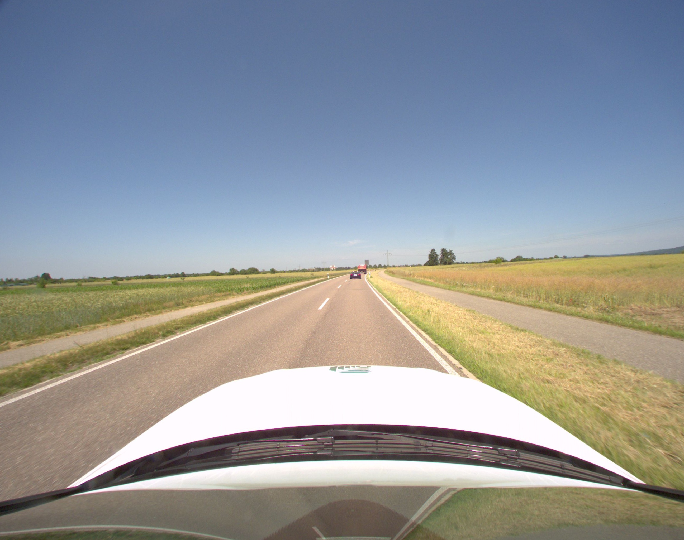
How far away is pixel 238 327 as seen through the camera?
699cm

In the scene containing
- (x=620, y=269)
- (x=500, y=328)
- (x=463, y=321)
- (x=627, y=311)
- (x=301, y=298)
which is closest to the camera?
(x=500, y=328)

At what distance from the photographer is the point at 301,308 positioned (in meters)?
10.4

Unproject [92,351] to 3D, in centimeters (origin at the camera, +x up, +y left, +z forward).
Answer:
(-161, 501, 505)

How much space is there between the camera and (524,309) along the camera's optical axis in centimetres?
1071

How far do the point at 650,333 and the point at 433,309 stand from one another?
18.0ft

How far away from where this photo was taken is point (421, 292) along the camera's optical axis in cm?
1797

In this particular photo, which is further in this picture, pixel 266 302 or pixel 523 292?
pixel 523 292

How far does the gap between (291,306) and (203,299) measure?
1258cm

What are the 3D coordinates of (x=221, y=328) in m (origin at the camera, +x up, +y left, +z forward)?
(-1.60, 3.34, 6.84)

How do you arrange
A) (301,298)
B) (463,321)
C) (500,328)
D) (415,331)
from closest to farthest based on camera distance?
(415,331) → (500,328) → (463,321) → (301,298)

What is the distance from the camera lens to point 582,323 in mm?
7799

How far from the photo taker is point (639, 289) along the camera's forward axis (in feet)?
33.9

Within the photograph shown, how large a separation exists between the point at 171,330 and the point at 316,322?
3.77 meters

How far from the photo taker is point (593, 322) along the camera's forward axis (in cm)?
797

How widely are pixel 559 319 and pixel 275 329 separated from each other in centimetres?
907

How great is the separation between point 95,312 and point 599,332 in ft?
62.3

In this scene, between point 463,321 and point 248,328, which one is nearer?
point 248,328

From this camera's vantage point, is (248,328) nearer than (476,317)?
Yes

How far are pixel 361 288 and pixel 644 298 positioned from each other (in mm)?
15585

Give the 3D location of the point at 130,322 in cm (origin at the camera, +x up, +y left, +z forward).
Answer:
(-244, 996, 1178)

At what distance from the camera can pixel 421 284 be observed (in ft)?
96.2

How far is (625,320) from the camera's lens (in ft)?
24.3
